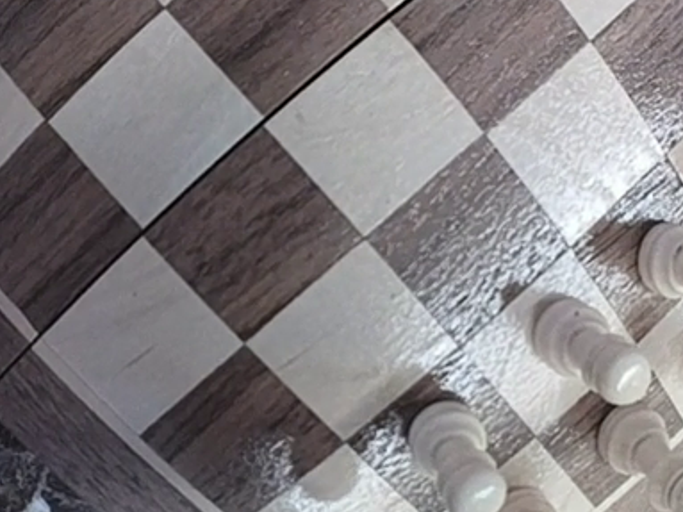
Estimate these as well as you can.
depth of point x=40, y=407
11.5 cm

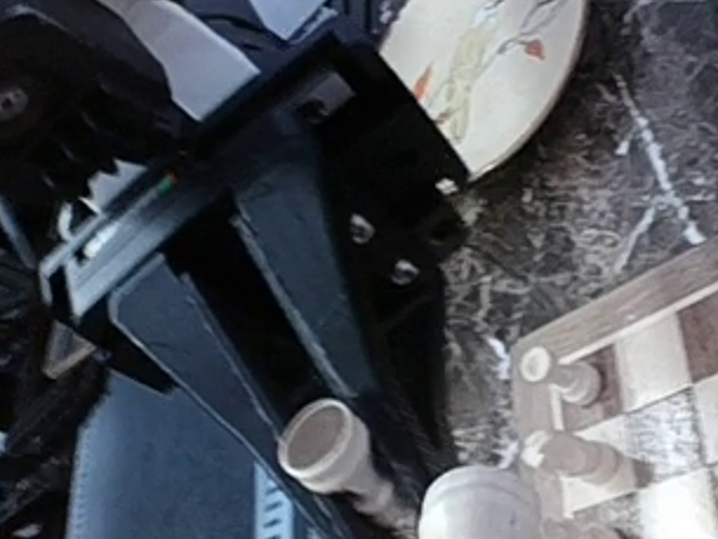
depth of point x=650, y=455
27.0 cm

